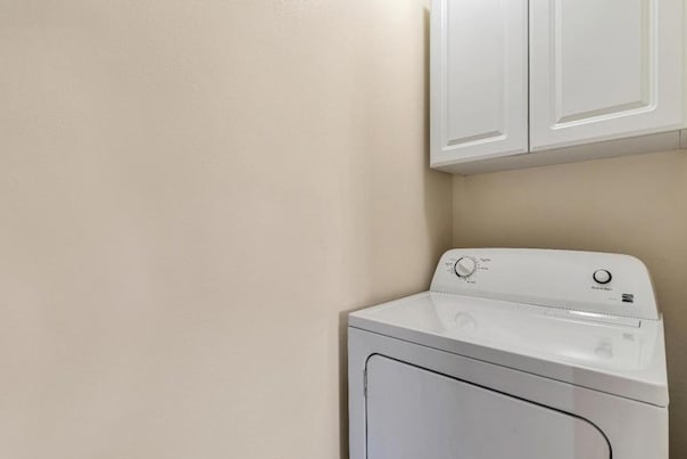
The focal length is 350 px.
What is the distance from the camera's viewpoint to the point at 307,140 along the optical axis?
1.03 m

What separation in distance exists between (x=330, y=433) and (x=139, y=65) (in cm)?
112

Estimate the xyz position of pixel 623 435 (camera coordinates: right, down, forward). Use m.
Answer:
(0.52, 0.38, 0.64)

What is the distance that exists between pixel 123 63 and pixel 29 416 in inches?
26.3

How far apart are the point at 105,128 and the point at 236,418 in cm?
73

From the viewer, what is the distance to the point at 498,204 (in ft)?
5.13

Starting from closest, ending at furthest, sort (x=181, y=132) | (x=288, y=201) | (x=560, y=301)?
(x=181, y=132)
(x=288, y=201)
(x=560, y=301)

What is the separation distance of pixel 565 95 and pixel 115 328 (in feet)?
4.52

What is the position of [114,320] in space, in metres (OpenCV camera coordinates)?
(-0.45, 0.18, 0.69)

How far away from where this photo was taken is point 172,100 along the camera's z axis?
2.48 ft

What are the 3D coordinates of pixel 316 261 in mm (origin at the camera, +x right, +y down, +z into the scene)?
(-81, 97, 1050)

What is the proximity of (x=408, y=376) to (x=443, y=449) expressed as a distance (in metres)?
0.19

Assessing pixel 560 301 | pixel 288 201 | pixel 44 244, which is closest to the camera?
pixel 44 244

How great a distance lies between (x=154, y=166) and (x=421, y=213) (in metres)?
1.07

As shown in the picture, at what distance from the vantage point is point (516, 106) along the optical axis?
1.19m

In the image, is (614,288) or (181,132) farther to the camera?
(614,288)

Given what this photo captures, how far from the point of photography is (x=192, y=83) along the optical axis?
789mm

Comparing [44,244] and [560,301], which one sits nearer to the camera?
[44,244]

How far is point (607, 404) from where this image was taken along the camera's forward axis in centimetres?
65

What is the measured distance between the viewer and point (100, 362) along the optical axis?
0.67 metres

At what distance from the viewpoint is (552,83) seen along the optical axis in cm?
112

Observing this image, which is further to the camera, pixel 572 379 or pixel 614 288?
pixel 614 288

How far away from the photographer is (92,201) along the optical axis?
0.66 meters
